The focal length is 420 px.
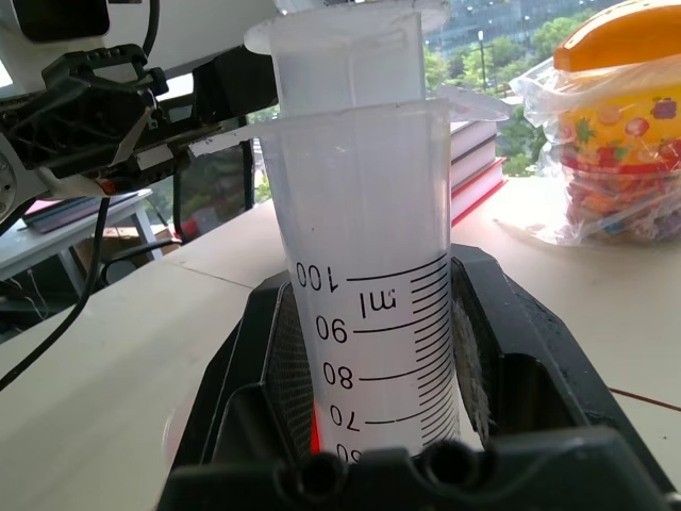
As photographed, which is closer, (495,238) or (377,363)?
(377,363)

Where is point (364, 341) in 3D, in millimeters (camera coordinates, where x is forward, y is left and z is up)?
(78, -5, -16)

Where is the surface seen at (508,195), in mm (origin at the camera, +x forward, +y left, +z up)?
(577, -238, 83)

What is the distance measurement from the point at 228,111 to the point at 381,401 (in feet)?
0.519

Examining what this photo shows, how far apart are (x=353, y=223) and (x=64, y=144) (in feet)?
0.457

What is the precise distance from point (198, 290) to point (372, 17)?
1.590ft

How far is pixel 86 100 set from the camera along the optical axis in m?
0.151

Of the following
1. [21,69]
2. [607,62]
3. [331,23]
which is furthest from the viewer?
[607,62]

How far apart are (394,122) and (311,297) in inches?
1.35

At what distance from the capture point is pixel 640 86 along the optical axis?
316mm

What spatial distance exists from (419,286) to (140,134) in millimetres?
146

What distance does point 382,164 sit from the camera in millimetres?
71

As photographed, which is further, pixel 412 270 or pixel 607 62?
pixel 607 62

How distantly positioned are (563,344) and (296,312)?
0.160ft

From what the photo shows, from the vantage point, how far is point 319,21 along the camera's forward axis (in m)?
0.068

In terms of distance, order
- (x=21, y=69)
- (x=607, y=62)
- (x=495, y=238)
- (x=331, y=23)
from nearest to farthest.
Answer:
(x=331, y=23) → (x=21, y=69) → (x=607, y=62) → (x=495, y=238)

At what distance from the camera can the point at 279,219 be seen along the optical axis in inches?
3.15

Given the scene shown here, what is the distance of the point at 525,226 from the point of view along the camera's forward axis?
483 millimetres

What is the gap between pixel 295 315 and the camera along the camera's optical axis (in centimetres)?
8.6

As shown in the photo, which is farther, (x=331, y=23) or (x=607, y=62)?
(x=607, y=62)

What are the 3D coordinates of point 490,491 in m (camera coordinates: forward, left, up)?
(0.051, -0.019, -0.029)

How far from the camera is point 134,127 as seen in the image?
0.527ft

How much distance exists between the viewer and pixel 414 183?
7.3cm
